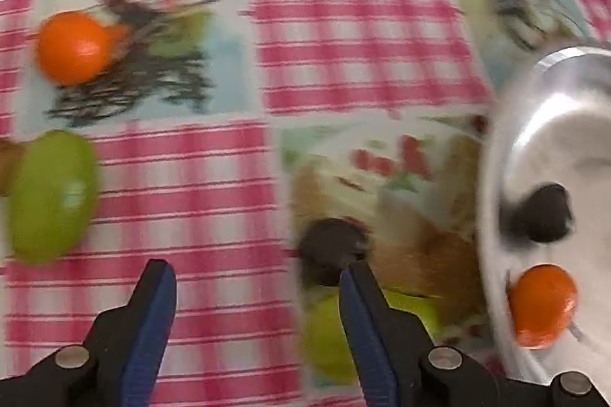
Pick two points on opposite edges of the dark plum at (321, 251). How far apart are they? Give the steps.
True size ≈ 2.9 cm
Edge pixels: (295, 253), (369, 250)
Apparent size = √((369 − 295)² + (253 − 250)²) = 74 px
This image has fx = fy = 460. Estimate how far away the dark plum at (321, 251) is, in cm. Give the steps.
Distance = focal length × true size / apparent size = 460 × 2.9 / 74 = 18.0 cm
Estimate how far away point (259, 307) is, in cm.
17.5
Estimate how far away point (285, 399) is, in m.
0.160
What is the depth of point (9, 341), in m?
0.160
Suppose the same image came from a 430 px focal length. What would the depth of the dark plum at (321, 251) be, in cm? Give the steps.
Distance = focal length × true size / apparent size = 430 × 2.9 / 74 = 16.9 cm
